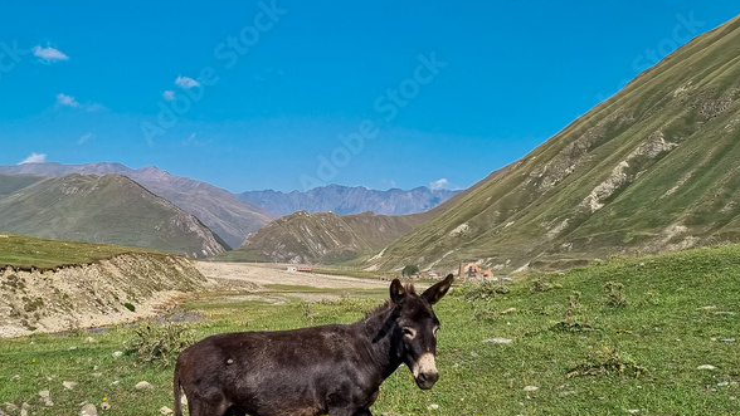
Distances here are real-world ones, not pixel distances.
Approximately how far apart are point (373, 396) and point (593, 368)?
841 cm

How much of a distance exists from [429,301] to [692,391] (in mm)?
7580

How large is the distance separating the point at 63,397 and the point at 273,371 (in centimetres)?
1020

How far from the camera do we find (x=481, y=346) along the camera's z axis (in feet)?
64.0

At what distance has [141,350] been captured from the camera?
63.2 feet

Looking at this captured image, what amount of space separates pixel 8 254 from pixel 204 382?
60606mm

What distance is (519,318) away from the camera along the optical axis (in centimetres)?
2378

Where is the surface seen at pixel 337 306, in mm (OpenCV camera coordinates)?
(-2490, 7299, 38540)

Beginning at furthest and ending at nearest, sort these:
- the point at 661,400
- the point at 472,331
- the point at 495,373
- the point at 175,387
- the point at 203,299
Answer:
1. the point at 203,299
2. the point at 472,331
3. the point at 495,373
4. the point at 661,400
5. the point at 175,387

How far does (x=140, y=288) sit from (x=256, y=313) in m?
30.8

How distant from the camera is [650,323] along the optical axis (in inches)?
784

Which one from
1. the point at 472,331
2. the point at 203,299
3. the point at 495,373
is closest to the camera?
the point at 495,373

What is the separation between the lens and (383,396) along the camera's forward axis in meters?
15.3

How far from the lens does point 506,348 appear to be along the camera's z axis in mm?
18885

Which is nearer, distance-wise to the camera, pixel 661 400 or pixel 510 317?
pixel 661 400

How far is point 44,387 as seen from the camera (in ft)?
51.1

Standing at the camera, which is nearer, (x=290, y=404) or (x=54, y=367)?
(x=290, y=404)

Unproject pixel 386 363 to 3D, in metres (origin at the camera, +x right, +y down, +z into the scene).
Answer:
(0.27, 2.86, 9.58)

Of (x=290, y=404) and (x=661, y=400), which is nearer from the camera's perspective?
(x=290, y=404)

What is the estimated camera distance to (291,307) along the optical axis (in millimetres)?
42701

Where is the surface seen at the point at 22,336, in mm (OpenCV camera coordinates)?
(-23668, 8714, 32369)

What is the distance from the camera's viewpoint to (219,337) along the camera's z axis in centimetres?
932

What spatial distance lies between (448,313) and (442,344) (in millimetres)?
7083
